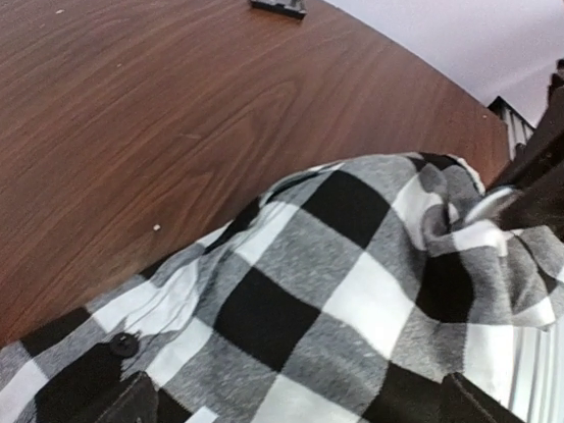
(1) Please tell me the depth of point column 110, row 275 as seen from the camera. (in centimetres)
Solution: 17.0 centimetres
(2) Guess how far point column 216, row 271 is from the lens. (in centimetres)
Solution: 15.5 centimetres
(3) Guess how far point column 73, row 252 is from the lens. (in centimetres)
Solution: 16.8 centimetres
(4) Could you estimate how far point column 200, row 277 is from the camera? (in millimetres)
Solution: 153 millimetres
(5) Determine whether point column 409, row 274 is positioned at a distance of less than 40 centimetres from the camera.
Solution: Yep
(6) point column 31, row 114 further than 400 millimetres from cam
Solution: Nope
